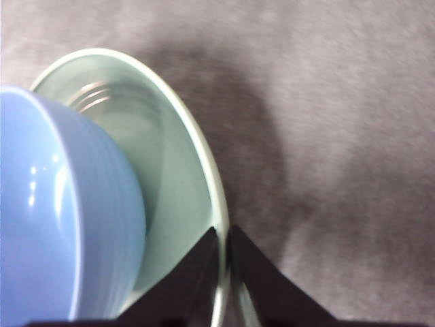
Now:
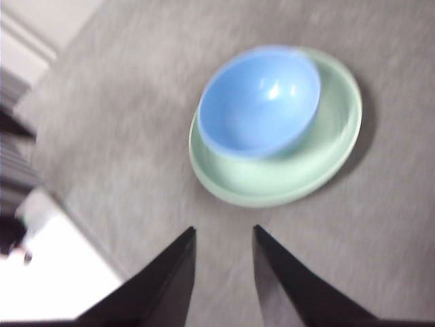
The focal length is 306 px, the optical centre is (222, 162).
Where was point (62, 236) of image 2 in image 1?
out of view
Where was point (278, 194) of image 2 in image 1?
out of view
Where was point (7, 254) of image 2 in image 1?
out of view
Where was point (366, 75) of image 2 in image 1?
[230, 69]
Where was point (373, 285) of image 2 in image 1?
out of view
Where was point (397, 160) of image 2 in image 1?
[347, 253]
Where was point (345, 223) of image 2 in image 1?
out of view
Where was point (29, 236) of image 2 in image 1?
out of view
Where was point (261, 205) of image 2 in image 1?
out of view
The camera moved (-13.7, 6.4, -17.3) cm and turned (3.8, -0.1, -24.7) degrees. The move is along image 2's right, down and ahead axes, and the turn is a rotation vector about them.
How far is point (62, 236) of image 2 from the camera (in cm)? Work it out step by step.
In image 1: out of view, so can't triangulate
Depth ≈ 45.0 cm
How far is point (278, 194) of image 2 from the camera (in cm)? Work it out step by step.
In image 1: out of view, so can't triangulate
Depth ≈ 32.0 cm
